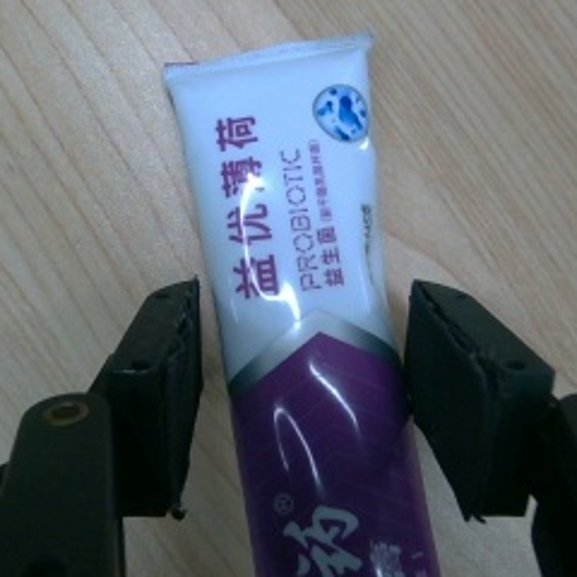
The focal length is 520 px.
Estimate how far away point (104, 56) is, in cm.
12.1
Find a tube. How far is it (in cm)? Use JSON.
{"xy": [294, 241], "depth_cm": 9.8}
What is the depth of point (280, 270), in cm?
9.7
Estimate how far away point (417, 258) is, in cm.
11.6
